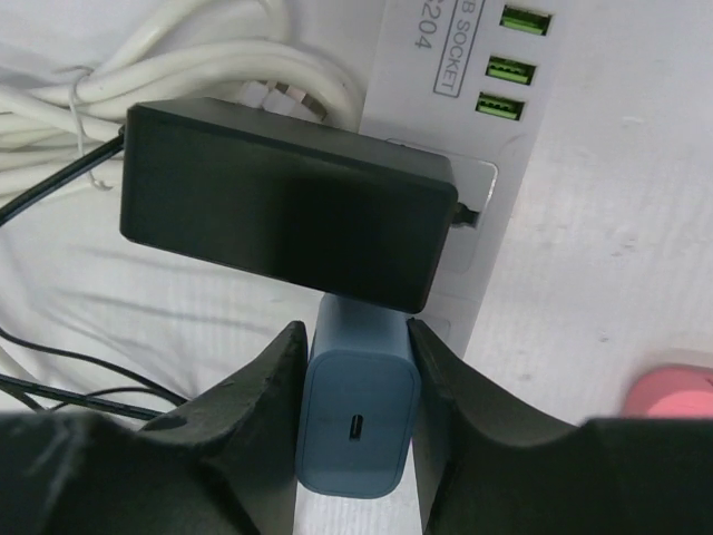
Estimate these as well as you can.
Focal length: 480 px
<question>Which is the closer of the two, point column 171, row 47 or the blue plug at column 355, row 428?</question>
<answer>The blue plug at column 355, row 428</answer>
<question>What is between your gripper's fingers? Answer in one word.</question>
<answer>Charger</answer>
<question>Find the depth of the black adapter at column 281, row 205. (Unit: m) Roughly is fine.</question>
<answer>0.10 meters</answer>
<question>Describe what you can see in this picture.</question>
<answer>Black gripper fingers are around a blue-grey charger beside a black power adapter, a white power strip and coiled white cable on a white surface, with part of a pink object at the right.</answer>
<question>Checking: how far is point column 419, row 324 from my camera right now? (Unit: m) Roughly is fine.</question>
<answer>0.13 meters</answer>
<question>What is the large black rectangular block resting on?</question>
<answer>It is resting on the white power strip.</answer>
